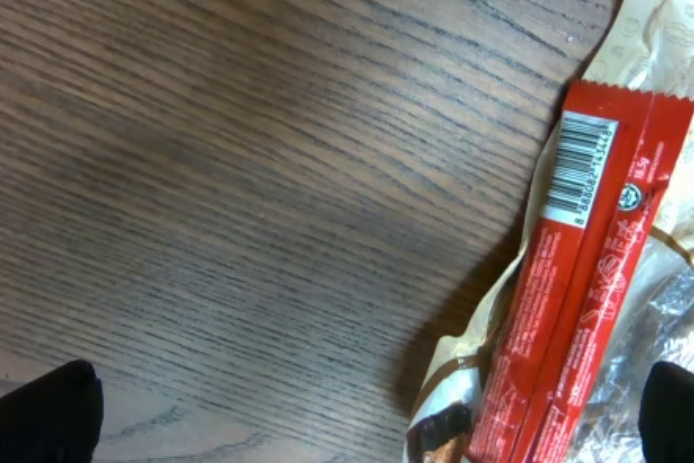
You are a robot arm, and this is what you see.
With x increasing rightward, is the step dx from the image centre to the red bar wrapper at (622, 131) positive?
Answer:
Yes.
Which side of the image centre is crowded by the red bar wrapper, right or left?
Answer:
Right.
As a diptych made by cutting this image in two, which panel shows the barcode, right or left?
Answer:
Right.
